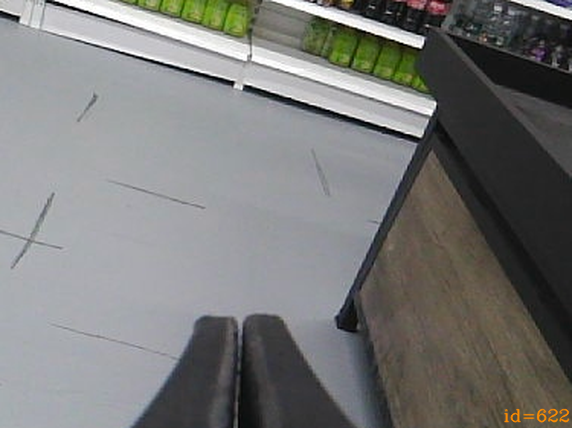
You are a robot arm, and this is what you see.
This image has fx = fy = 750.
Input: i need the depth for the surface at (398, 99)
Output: The camera sees the surface at (398, 99) at a depth of 3.42 metres.
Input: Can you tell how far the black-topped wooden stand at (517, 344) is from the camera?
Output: Measured from the camera, the black-topped wooden stand at (517, 344) is 1.04 metres away.
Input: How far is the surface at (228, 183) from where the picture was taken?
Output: The picture puts the surface at (228, 183) at a depth of 2.44 metres.
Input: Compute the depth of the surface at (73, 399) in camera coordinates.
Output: The surface at (73, 399) lies at roughly 1.41 metres from the camera.
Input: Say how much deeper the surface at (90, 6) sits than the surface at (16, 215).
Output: The distance from the camera to the surface at (90, 6) exceeds that to the surface at (16, 215) by 1.26 metres.
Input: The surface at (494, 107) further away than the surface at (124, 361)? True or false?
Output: false
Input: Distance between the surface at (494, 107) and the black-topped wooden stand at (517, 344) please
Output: The 3D distance between the surface at (494, 107) and the black-topped wooden stand at (517, 344) comes to 0.37 metres.
